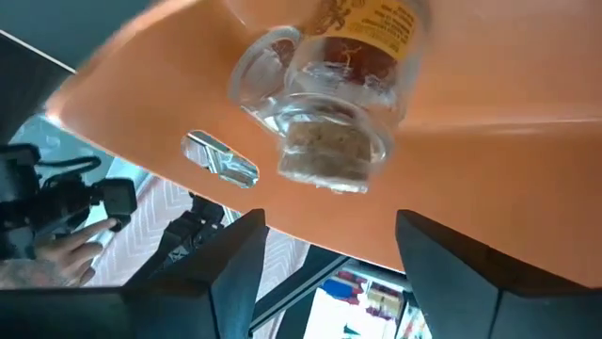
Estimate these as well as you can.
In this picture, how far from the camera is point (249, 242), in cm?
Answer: Around 8.3 centimetres.
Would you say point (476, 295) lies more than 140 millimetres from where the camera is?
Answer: No.
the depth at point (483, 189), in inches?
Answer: Around 5.8 inches.
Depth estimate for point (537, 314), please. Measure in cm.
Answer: Around 4.9 centimetres.
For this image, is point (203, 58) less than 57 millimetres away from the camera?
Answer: No.
